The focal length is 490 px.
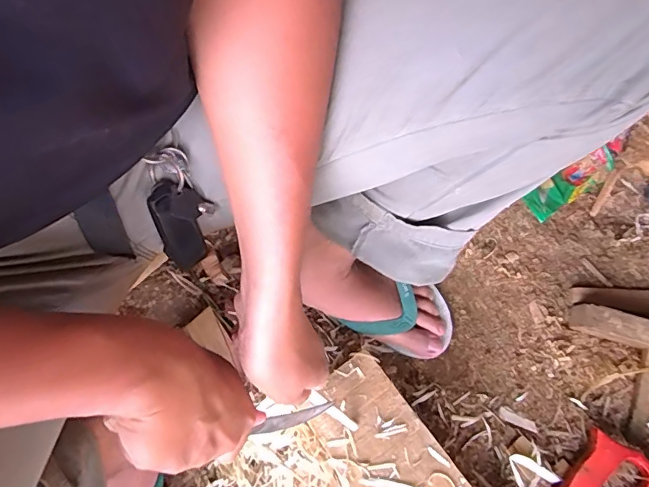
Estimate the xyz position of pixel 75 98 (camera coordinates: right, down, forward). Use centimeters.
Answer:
(-10.5, -6.1, 21.1)

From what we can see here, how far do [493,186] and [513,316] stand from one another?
0.30 meters

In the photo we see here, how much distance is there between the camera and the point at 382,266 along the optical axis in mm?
462

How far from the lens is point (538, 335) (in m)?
0.58

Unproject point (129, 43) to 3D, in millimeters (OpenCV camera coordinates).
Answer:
(-81, -83, 207)

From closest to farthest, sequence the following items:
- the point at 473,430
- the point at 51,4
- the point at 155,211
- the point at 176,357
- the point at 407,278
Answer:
the point at 51,4
the point at 176,357
the point at 155,211
the point at 407,278
the point at 473,430

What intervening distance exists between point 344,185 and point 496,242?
1.110ft

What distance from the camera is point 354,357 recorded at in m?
0.53

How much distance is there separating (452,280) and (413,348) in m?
0.11

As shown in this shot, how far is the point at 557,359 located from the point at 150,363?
0.47 metres

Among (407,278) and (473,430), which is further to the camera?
(473,430)

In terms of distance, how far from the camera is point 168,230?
0.36 m

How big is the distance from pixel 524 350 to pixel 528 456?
12.1 cm

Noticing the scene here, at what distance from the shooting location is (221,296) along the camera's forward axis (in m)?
0.60

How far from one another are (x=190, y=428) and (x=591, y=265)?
51.4 centimetres

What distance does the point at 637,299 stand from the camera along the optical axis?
56.9 centimetres

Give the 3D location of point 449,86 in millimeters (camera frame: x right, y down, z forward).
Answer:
(75, -93, 288)

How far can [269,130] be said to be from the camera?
0.963 feet

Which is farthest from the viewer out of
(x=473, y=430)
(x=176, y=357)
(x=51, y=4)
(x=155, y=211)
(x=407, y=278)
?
(x=473, y=430)

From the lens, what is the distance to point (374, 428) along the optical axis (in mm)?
496

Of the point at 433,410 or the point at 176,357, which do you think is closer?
the point at 176,357

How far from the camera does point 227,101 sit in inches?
11.71

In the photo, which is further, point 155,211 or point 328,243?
point 328,243
